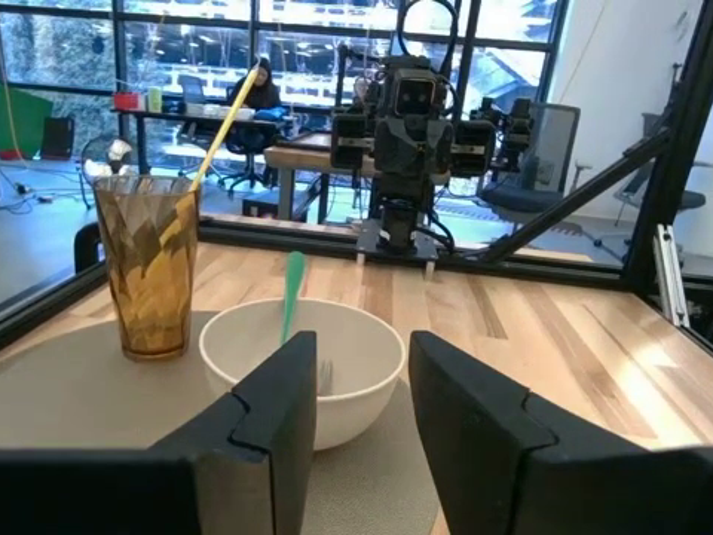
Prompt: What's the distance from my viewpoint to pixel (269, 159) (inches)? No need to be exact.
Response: Roughly 76 inches

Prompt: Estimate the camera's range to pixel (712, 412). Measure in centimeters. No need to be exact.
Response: Roughly 46 centimeters

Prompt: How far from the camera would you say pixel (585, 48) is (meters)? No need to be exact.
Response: Roughly 4.00 meters

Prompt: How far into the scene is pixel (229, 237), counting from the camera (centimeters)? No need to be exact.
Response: Roughly 78 centimeters

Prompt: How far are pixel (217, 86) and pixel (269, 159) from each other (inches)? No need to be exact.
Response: Roughly 108 inches

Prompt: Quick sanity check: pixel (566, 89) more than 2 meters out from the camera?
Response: Yes

